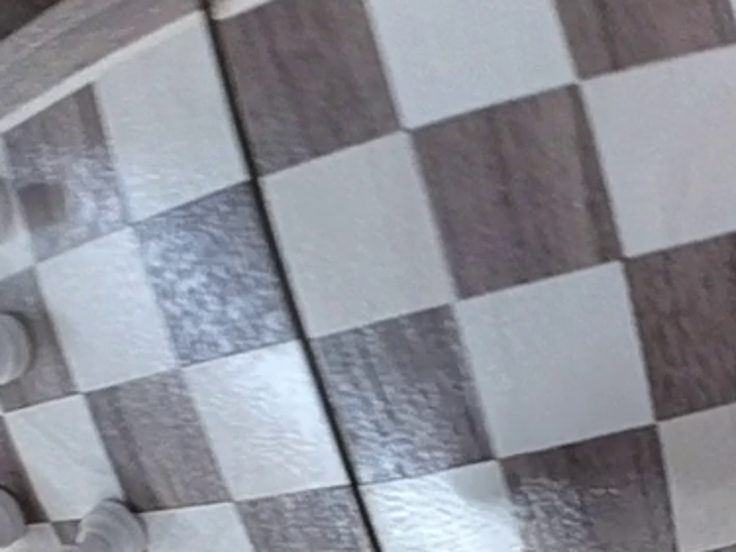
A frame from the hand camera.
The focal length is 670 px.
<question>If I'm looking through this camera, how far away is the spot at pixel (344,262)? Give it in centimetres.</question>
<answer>11.8 centimeters</answer>
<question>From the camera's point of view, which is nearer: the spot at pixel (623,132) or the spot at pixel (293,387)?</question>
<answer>The spot at pixel (623,132)</answer>
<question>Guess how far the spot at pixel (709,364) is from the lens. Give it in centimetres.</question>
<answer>10.5 centimeters</answer>
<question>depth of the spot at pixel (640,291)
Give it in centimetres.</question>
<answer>10.6 centimeters</answer>
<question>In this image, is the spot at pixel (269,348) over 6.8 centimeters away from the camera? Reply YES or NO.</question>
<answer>YES</answer>
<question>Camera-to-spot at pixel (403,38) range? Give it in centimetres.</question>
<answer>10.8 centimeters</answer>
